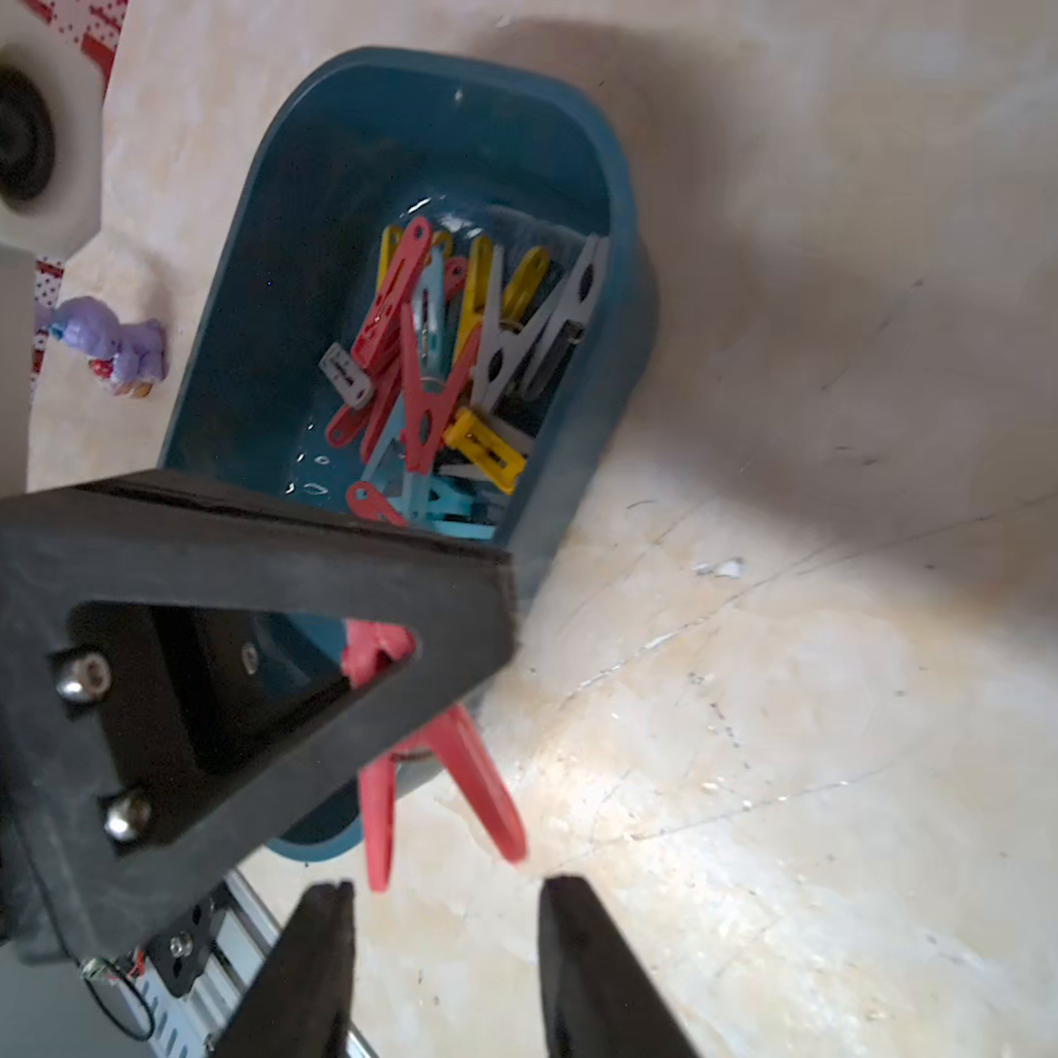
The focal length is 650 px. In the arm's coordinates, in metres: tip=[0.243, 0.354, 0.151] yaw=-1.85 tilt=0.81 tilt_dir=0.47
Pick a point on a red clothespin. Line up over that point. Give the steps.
Red clothespin: at (482, 785)
Going straight down, the gripper lands at: (704, 776)
Offset right in the picture ≈ -0.009 m
Offset up in the picture ≈ 0.016 m
Picture right, in the arm's axes = (cos(yaw), sin(yaw)) = (cos(-1.85), sin(-1.85)) = (-0.276, -0.961)
Picture up, in the arm's axes = (-sin(yaw), cos(yaw)) = (0.961, -0.276)
Move = offset right × picture right + offset up × picture up = -0.009 × (-0.276, -0.961) + 0.016 × (0.961, -0.276) = (0.018, 0.004) m
Goal = tip + move = (0.243, 0.354) + (0.018, 0.004) = (0.261, 0.358) m
Distance to move = √(0.018² + 0.004²) = 0.018 m
Lined up already (within 0.02 m)? 0.018 < 0.02, so yes
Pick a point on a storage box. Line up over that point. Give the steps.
Storage box: at (310, 199)
Going straight down, the gripper lands at: (704, 776)
Offset right in the picture ≈ -0.133 m
Offset up in the picture ≈ 0.204 m
Picture right, in the arm's axes = (cos(yaw), sin(yaw)) = (cos(-1.85), sin(-1.85)) = (-0.276, -0.961)
Picture up, in the arm's axes = (-sin(yaw), cos(yaw)) = (0.961, -0.276)
Move = offset right × picture right + offset up × picture up = -0.133 × (-0.276, -0.961) + 0.204 × (0.961, -0.276) = (0.233, 0.072) m
Goal = tip + move = (0.243, 0.354) + (0.233, 0.072) = (0.476, 0.426) m
Distance to move = √(0.233² + 0.072²) = 0.244 m
Lined up already (within 0.02 m)? 0.244 ≥ 0.02, so no
